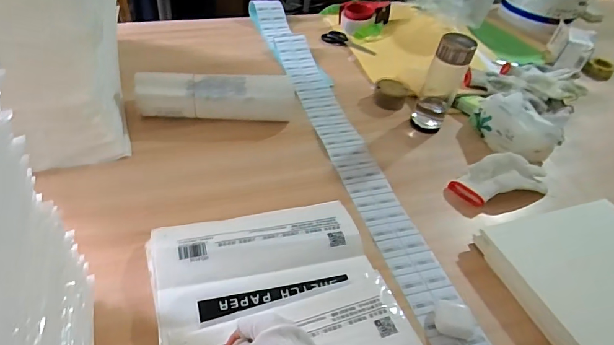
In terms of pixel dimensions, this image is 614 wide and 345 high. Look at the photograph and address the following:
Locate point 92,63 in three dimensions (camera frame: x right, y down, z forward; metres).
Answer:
(-0.330, -0.167, 0.615)

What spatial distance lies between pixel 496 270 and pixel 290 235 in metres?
0.310

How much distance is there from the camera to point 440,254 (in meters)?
0.679

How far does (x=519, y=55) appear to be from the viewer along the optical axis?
48.49 inches

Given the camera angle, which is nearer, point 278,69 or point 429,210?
point 429,210

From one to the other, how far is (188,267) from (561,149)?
2.505 ft

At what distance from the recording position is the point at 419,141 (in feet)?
2.850

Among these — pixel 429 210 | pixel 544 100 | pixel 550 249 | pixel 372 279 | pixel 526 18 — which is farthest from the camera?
pixel 526 18

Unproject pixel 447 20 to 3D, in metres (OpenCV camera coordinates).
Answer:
(0.350, -0.384, 1.111)

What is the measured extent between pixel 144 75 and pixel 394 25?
72.8cm

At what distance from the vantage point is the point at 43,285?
12.92 inches

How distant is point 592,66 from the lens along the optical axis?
1.180 metres

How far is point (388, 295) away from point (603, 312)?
504 millimetres

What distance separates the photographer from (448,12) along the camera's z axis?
112.9 centimetres

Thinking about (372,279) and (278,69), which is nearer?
(372,279)

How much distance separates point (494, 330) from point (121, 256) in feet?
1.737

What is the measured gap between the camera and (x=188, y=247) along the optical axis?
0.553 metres

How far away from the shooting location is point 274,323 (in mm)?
439

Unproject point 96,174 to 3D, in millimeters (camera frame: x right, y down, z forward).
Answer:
(-346, 3, 654)

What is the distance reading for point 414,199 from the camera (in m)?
0.762

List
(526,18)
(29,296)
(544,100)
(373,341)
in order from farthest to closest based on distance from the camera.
(526,18) > (544,100) > (373,341) > (29,296)

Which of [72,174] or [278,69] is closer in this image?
[72,174]

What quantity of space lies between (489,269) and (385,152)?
0.292 meters
